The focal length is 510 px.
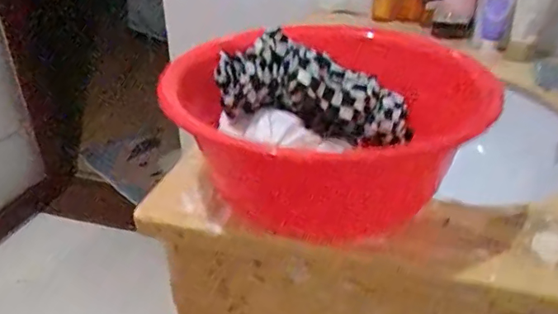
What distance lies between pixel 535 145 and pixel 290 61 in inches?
16.32

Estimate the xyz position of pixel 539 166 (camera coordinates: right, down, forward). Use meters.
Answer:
(0.379, 0.014, 0.735)

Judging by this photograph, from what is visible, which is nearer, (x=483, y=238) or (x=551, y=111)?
(x=483, y=238)

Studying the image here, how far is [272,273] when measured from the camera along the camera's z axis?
51.4cm

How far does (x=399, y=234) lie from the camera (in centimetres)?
43.1

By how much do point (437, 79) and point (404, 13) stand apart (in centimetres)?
43.2

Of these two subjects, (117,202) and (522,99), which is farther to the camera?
(522,99)

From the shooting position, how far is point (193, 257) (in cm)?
52.3

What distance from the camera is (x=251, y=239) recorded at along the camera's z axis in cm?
49.0

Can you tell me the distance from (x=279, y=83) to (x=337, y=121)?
0.08 metres

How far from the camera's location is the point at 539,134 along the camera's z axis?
2.326ft

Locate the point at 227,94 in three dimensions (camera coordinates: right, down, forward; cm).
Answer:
(-5.2, -6.3, 51.3)

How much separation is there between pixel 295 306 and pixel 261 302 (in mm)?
38

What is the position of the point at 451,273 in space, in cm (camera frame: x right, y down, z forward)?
(14.7, 9.9, 43.1)

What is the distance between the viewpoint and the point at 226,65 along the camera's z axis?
1.731 ft

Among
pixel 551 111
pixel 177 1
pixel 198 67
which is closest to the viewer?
pixel 198 67

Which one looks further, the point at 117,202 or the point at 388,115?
the point at 388,115

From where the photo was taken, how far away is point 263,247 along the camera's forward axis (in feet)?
1.61

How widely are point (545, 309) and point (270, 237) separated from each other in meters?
0.24

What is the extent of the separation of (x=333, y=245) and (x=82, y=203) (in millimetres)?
255

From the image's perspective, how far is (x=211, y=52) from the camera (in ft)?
1.75

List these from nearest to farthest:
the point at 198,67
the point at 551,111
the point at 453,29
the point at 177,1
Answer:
the point at 198,67, the point at 551,111, the point at 453,29, the point at 177,1

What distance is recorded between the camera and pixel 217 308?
0.57 meters
